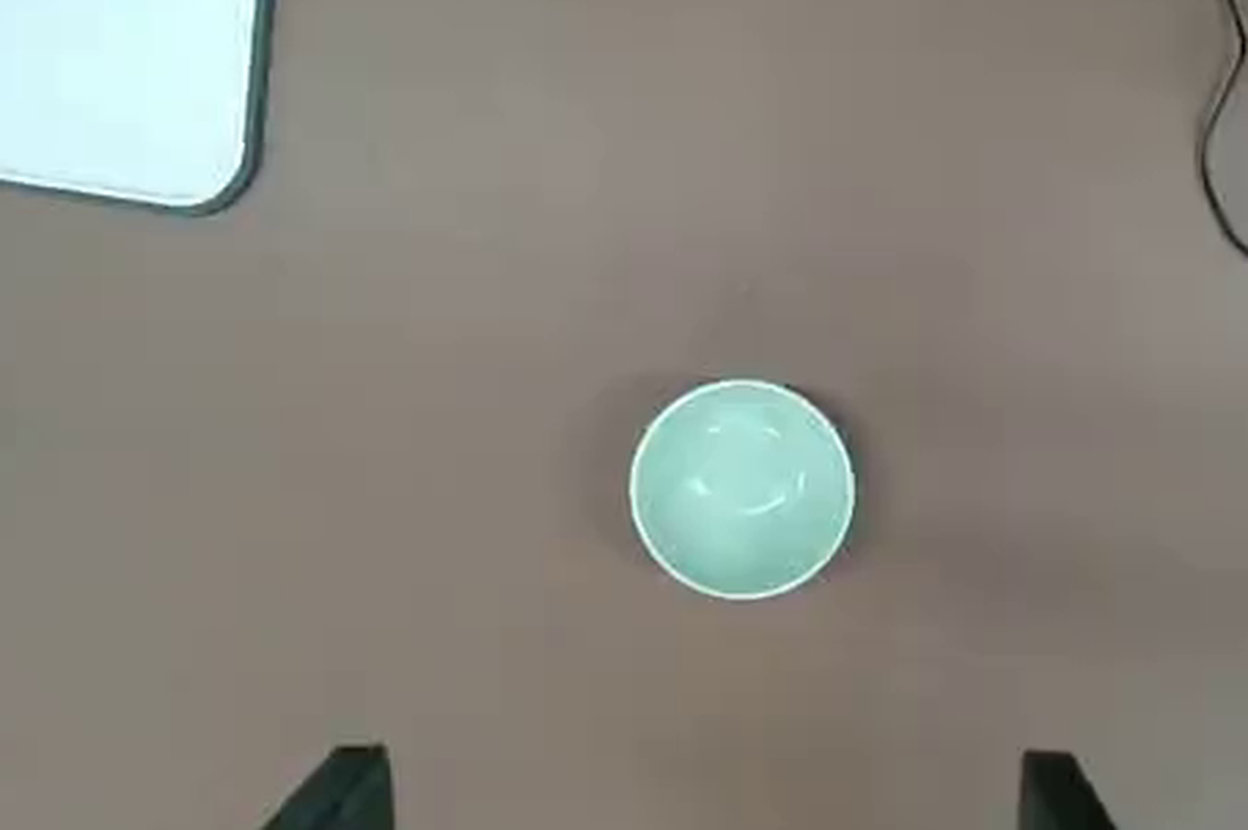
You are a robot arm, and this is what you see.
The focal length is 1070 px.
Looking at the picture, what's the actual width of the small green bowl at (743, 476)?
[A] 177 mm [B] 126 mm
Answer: B
